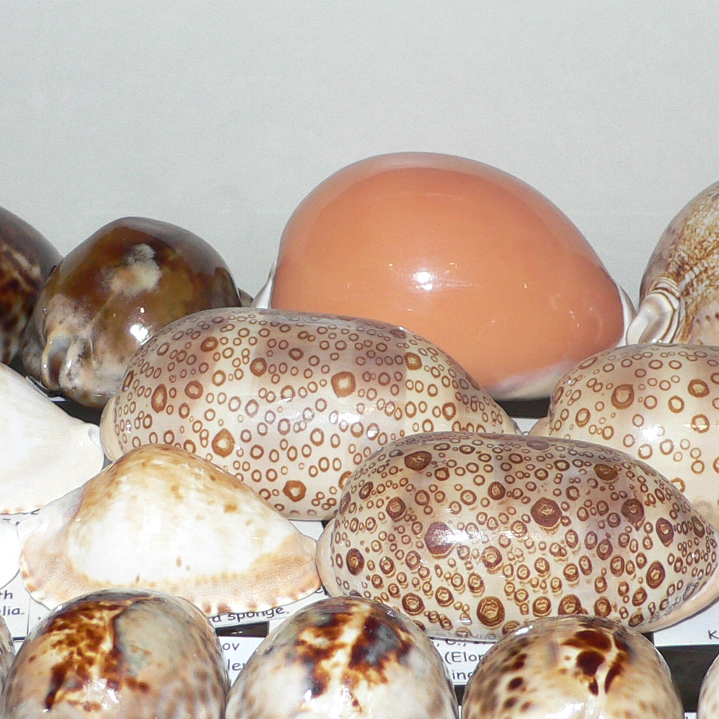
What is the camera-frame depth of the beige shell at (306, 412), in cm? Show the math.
Edges: (118, 391), (514, 433)
True span parallel to the image plane ≈ 9.9 cm
Span in the image = √((514 - 118)² + (433 - 391)²) = 398 px
Focal length ≈ 1430 px
Distance from the camera = focal length × true span / span in the image = 1430 × 9.9 / 398 = 35.6 cm
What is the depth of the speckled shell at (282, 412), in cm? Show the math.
Edges: (120, 386), (515, 430)
True span parallel to the image plane ≈ 9.9 cm
Span in the image = √((515 - 120)² + (430 - 386)²) = 397 px
Distance from the camera = focal length × true span / span in the image = 1430 × 9.9 / 397 = 35.7 cm
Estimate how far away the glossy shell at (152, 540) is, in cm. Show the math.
Edges: (21, 529), (313, 542)
True span parallel to the image plane ≈ 6.6 cm
Span in the image = √((313 - 21)² + (542 - 529)²) = 292 px
Distance from the camera = focal length × true span / span in the image = 1430 × 6.6 / 292 = 32.3 cm
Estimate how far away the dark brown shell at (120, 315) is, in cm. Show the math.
Edges: (28, 372), (204, 240)
True span parallel to the image plane ≈ 6.3 cm
Span in the image = √((204 - 28)² + (372 - 240)²) = 220 px
Distance from the camera = focal length × true span / span in the image = 1430 × 6.3 / 220 = 41.0 cm
